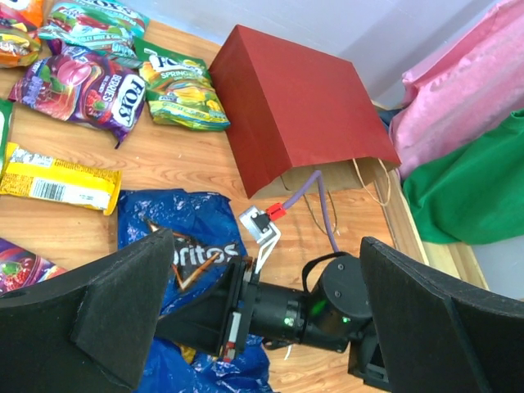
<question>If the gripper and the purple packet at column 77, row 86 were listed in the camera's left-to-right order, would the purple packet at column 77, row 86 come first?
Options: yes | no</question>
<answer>yes</answer>
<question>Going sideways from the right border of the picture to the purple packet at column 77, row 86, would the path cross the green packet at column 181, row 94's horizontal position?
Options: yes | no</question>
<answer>yes</answer>
